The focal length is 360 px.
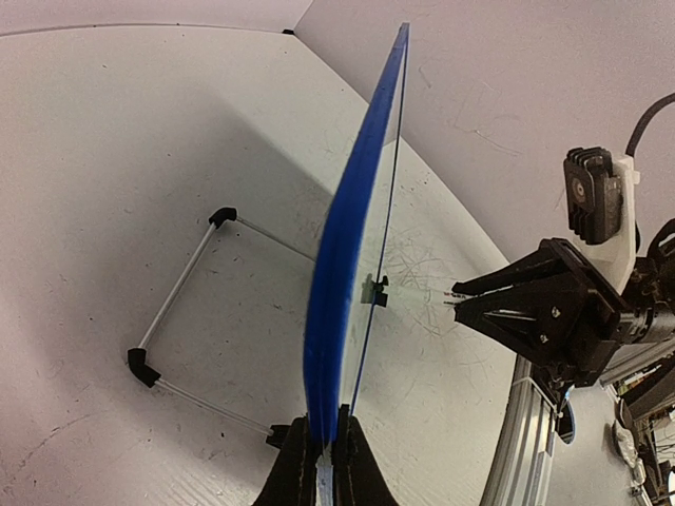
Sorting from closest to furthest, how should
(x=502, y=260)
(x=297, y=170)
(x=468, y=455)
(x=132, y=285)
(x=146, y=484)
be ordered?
(x=146, y=484)
(x=132, y=285)
(x=468, y=455)
(x=297, y=170)
(x=502, y=260)

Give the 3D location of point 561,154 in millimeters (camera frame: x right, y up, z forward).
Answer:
(423, 166, 544)

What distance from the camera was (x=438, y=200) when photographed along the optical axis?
0.586 m

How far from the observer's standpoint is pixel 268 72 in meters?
0.507

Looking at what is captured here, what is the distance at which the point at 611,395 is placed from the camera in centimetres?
64.5

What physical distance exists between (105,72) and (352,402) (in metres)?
0.413

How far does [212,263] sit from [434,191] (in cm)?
44.3

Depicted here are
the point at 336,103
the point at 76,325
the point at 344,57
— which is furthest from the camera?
the point at 344,57

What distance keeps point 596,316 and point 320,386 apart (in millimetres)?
206

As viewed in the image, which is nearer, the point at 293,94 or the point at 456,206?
the point at 293,94

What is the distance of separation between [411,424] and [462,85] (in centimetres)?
57.9

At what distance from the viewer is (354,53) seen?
2.200ft

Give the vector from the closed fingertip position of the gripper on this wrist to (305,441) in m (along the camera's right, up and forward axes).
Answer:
(-0.006, 0.006, -0.018)

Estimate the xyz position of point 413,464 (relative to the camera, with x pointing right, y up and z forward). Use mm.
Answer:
(73, -186, 262)

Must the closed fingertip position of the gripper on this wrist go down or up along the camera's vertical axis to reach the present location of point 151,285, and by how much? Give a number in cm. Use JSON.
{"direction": "up", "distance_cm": 2.5}

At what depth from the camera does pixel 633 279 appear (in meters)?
0.194

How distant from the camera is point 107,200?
23.9cm

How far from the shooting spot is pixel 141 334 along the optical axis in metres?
0.204

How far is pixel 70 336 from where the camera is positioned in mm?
174

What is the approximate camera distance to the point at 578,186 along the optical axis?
0.175 metres

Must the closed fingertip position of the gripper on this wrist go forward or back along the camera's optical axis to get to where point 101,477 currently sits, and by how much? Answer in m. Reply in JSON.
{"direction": "forward", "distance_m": 0.047}

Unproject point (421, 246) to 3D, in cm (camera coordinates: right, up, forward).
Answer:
(12.4, 0.0, 46.8)

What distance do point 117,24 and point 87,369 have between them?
0.487 metres

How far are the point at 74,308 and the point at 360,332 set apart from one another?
0.234m

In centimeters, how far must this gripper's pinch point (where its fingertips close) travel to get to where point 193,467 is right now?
13.9
